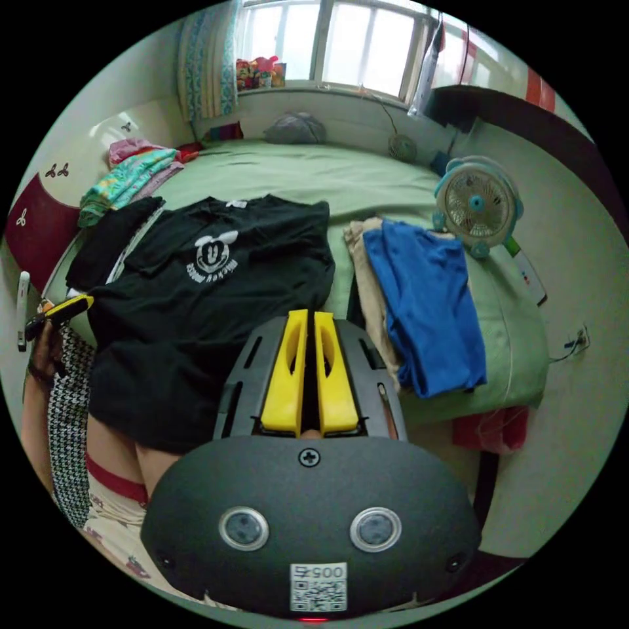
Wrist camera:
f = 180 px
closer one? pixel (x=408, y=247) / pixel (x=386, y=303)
pixel (x=386, y=303)
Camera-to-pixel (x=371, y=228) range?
36.7 centimetres
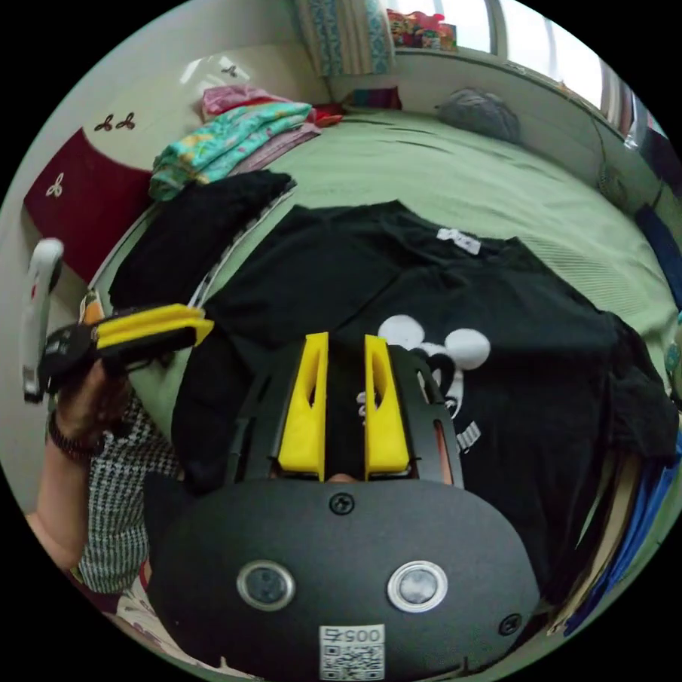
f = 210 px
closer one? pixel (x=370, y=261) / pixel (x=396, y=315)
pixel (x=396, y=315)
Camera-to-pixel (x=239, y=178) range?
37.9 centimetres
